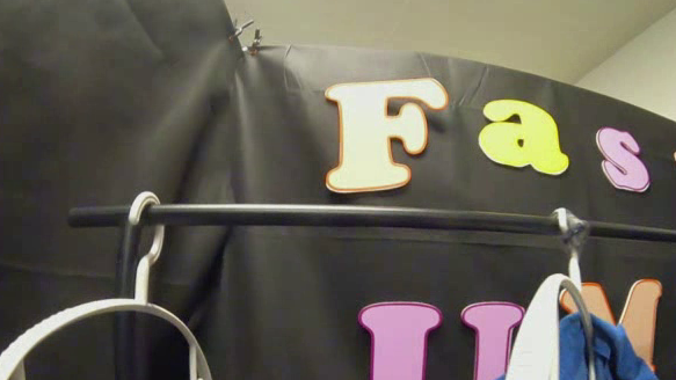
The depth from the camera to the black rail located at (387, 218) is 28 cm.
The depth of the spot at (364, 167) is 75 cm.
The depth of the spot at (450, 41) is 201 cm.
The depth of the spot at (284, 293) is 65 cm.
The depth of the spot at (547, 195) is 74 cm.
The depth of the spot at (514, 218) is 29 cm.
